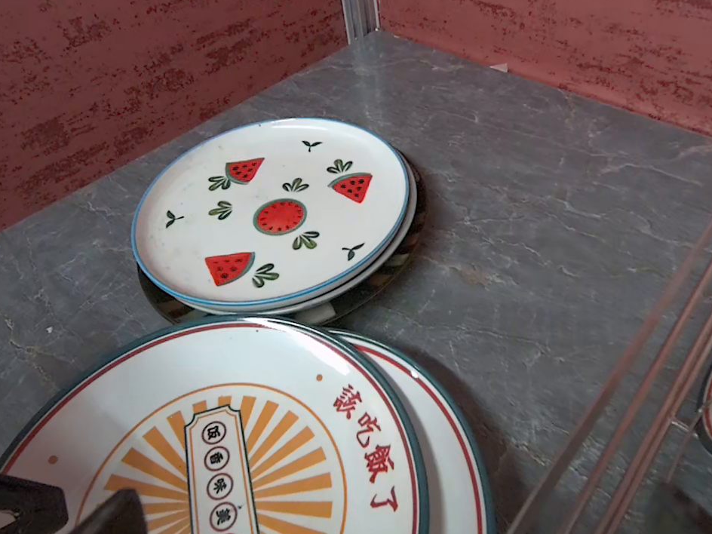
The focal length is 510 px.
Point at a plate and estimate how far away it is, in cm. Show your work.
Location: (276, 210)
Edge pixels: (133, 239), (410, 189)
Span in pixels = √((410 - 133)² + (239 - 189)²) = 281 px
Real span ≈ 20.5 cm
Depth = focal length · real span / span in pixels = 510 · 20.5 / 281 = 37.2 cm
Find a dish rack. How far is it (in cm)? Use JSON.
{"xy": [603, 504], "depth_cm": 25.3}
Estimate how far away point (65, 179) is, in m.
0.544
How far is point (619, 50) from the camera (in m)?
0.497
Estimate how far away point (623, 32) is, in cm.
48.6
